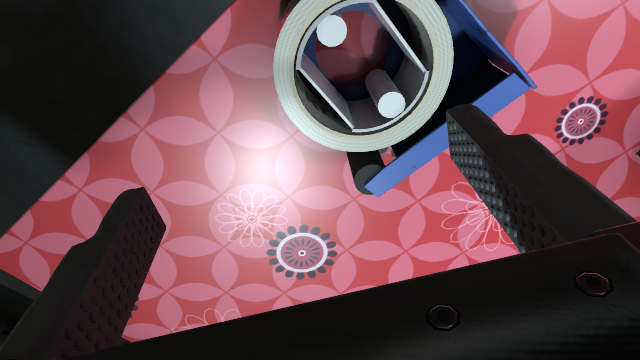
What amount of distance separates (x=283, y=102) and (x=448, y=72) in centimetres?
9.3

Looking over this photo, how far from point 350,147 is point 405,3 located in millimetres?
83

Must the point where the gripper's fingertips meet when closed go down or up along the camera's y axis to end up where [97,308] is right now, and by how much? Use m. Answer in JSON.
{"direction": "down", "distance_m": 0.037}

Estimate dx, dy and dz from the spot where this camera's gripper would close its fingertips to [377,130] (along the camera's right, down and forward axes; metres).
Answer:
(0.042, -0.026, 0.093)

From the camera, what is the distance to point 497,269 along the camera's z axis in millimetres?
62

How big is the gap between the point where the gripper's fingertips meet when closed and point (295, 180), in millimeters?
165

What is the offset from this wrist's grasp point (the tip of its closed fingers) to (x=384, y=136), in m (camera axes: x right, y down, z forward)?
(0.046, -0.023, 0.092)

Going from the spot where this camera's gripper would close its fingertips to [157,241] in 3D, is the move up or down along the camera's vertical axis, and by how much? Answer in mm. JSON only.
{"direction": "down", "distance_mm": 26}

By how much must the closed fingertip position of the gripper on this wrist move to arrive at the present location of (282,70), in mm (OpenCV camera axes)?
(-12, -56, 69)

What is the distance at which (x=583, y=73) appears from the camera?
0.287m

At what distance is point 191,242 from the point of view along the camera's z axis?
1.117ft

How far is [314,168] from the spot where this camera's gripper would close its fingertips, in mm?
160

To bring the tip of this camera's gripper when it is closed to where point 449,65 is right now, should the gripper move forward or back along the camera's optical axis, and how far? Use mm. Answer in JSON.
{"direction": "forward", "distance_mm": 73}

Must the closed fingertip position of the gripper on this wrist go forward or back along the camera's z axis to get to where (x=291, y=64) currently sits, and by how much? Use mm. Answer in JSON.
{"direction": "forward", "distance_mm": 67}

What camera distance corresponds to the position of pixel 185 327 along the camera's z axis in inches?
15.37

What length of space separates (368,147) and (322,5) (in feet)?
0.276

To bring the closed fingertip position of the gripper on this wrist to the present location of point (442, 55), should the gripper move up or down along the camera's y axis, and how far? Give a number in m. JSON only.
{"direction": "up", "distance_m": 0.064}

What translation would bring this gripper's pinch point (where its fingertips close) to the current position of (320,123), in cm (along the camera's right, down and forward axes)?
(0.8, -2.9, 8.5)

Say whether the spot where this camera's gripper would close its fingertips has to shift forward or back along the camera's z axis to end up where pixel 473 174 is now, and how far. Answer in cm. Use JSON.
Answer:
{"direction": "back", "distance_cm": 2.5}

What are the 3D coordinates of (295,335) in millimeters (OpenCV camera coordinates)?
(-4, 23, 61)
